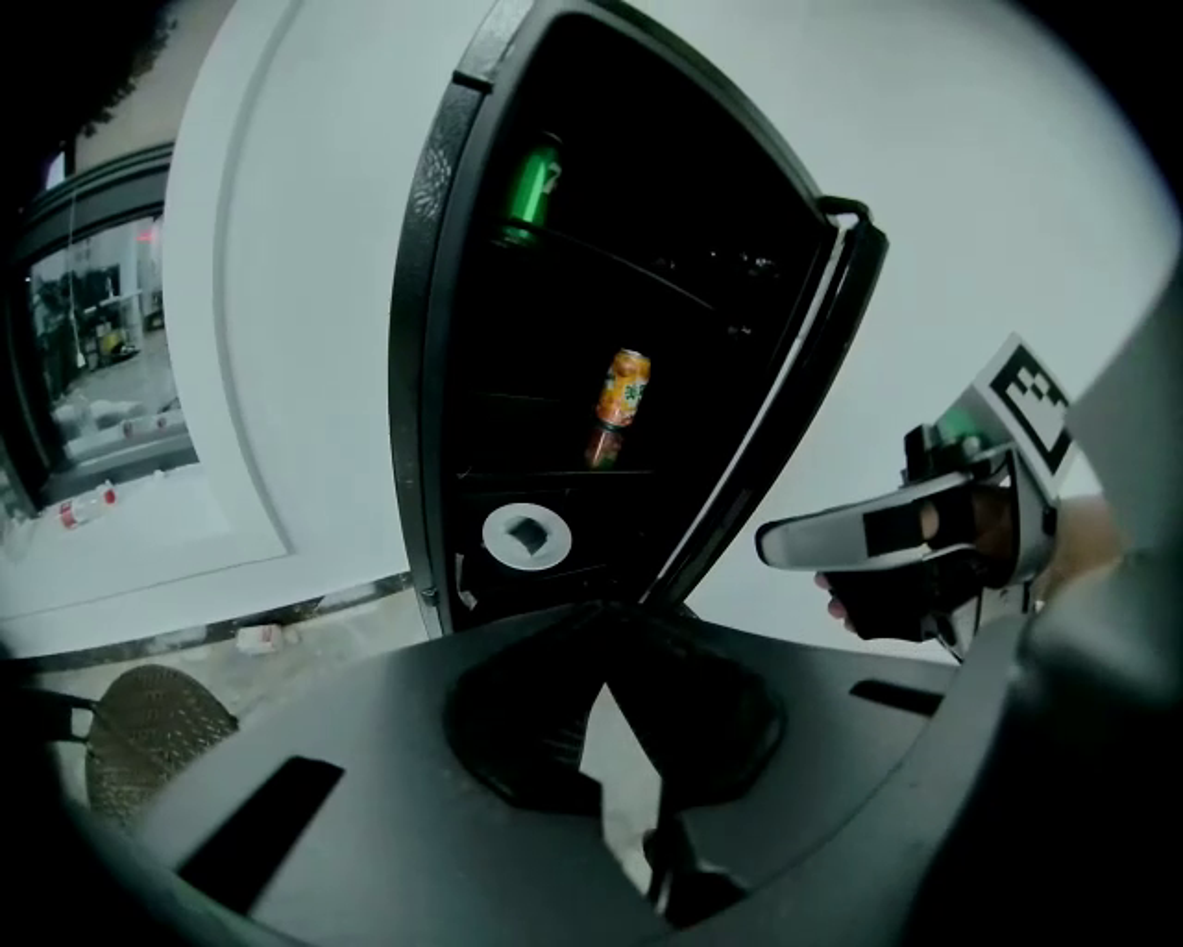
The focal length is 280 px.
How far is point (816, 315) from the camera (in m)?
0.225
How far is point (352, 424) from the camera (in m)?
0.361
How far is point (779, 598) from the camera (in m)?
0.597
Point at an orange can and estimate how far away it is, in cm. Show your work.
Location: (625, 380)
Edges: (609, 423), (637, 353)
Apparent span = √((637 − 609)² + (423 − 353)²) = 75 px
True span ≈ 10.9 cm
Depth = focal length × true span / apparent span = 280 × 10.9 / 75 = 40.7 cm
